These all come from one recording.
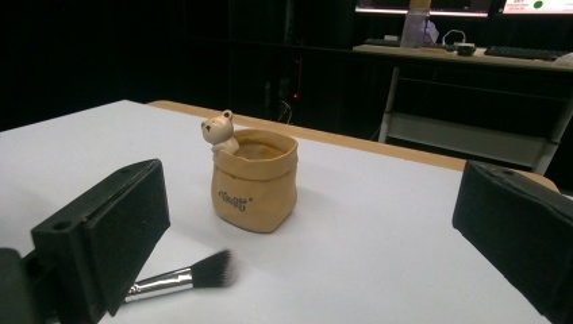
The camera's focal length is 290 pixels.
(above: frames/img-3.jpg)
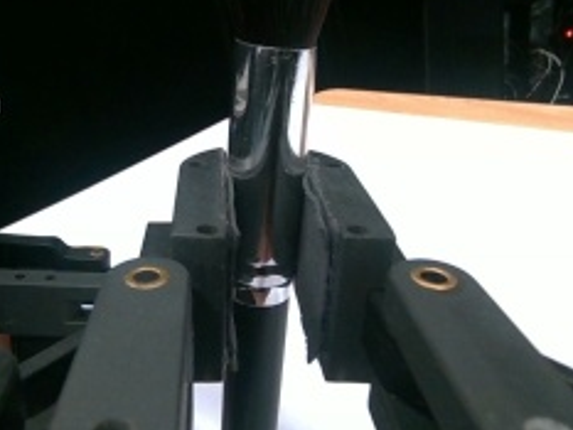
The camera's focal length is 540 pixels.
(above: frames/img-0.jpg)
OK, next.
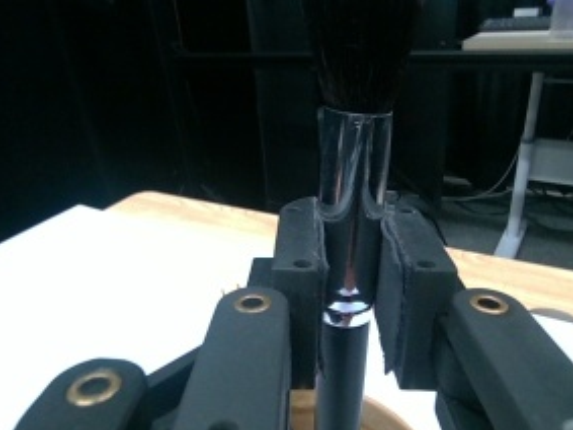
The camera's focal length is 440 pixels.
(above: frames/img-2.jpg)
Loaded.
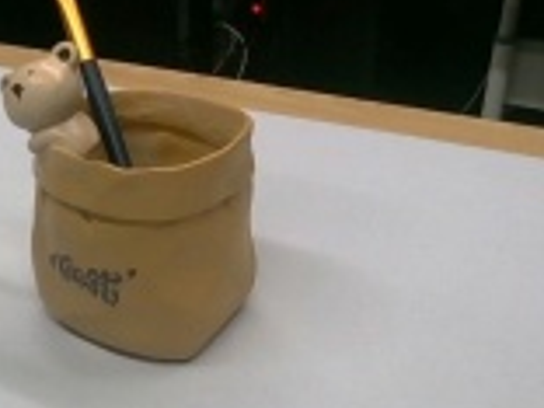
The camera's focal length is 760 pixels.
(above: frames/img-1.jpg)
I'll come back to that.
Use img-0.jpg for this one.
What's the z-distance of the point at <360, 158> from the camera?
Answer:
0.45 metres
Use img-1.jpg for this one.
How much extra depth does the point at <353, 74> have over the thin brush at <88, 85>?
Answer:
1.46 metres
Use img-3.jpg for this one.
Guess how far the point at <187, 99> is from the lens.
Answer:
1.58 metres
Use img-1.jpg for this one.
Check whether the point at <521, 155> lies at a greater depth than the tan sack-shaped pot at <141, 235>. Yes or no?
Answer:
yes
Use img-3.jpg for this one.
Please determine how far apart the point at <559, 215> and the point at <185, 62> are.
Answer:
1.61 metres
